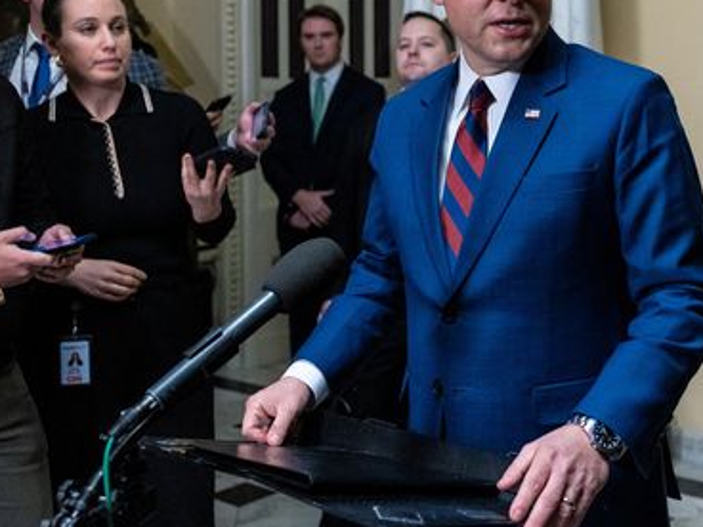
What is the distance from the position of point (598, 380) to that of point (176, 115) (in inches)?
58.4

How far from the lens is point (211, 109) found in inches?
111

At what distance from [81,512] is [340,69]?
3407mm

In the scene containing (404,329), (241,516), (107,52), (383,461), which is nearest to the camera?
(383,461)

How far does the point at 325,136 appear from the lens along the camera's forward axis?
435 centimetres

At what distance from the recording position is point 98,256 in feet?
7.86

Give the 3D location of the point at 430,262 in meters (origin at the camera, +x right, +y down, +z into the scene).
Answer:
(0.11, 0.00, 1.48)

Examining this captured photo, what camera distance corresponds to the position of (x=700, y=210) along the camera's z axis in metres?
1.38

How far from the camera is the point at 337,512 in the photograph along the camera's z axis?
1002 millimetres

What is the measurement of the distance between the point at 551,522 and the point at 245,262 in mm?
4671

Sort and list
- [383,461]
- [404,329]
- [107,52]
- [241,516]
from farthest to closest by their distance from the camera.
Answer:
1. [241,516]
2. [404,329]
3. [107,52]
4. [383,461]

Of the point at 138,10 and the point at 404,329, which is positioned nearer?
the point at 404,329

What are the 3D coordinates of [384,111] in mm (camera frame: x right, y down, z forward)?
(54, -244, 1668)

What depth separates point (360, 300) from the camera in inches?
65.8

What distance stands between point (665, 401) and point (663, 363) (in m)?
0.05

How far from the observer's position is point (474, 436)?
1.45m

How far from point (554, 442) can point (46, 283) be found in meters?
1.47

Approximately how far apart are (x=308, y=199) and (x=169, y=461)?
1897mm

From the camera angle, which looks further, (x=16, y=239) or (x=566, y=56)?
(x=16, y=239)

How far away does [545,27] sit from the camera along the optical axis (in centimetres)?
149

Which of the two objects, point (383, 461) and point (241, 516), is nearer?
point (383, 461)

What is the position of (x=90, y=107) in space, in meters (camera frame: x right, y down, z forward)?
(-0.59, -0.36, 2.45)

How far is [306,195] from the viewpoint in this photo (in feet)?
13.5
